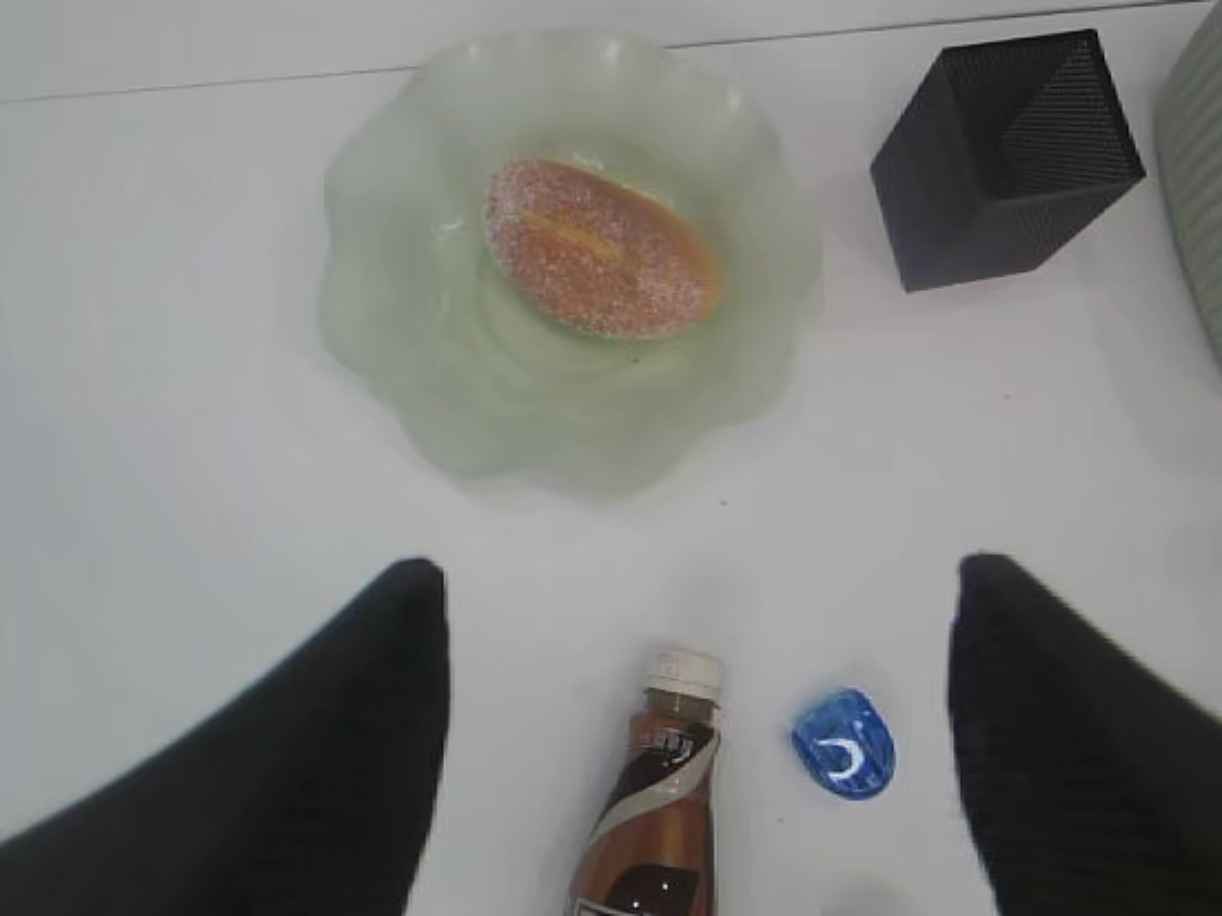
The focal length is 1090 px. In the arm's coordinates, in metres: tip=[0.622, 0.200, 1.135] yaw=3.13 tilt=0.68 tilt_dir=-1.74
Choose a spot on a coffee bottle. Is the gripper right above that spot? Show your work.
Coffee bottle: pixel (646, 866)
Spot straight below the gripper: (579, 675)
Error right in the image ≈ 0.026 m
Error up in the image ≈ -0.067 m
Image right, in the arm's axes = (cos(yaw), sin(yaw)) = (cos(3.13), sin(3.13)) = (-1.000, 0.012)
Image up, in the arm's axes = (-sin(yaw), cos(yaw)) = (-0.012, -1.000)
Move = error right * image right + error up * image up = 0.026 * (-1.000, 0.012) + (-0.067) * (-0.012, -1.000) = (-0.025, 0.067) m
New position = tip + move = (0.622, 0.200) + (-0.025, 0.067) = (0.597, 0.267) m
Distance to move = sqrt((-0.025)^2 + 0.067^2) = 0.072 m
Lined up (within 0.02 m)? 0.072 >= 0.02, so no
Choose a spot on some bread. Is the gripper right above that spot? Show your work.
Bread: pixel (602, 260)
Spot straight below the gripper: (579, 675)
Error right in the image ≈ 0.001 m
Error up in the image ≈ 0.169 m
Image right, in the arm's axes = (cos(yaw), sin(yaw)) = (cos(3.13), sin(3.13)) = (-1.000, 0.012)
Image up, in the arm's axes = (-sin(yaw), cos(yaw)) = (-0.012, -1.000)
Move = error right * image right + error up * image up = 0.001 * (-1.000, 0.012) + 0.169 * (-0.012, -1.000) = (-0.003, -0.169) m
New position = tip + move = (0.622, 0.200) + (-0.003, -0.169) = (0.619, 0.031) m
Distance to move = sqrt((-0.003)^2 + (-0.169)^2) = 0.169 m
Lined up (within 0.02 m)? 0.169 >= 0.02, so no
